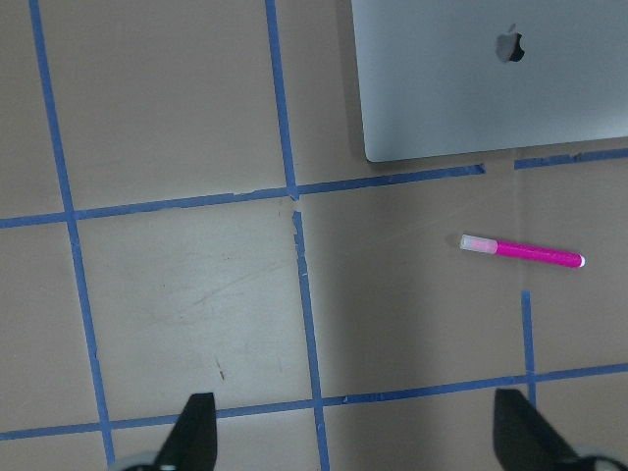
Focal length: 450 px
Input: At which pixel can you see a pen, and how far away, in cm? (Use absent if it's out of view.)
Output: x=522, y=251, 48.4 centimeters
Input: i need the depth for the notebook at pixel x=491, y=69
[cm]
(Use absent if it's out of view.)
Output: About 46.4 centimeters
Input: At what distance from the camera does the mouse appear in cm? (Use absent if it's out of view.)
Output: absent
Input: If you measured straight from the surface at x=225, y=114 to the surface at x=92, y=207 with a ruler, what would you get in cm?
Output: About 17.6 centimeters
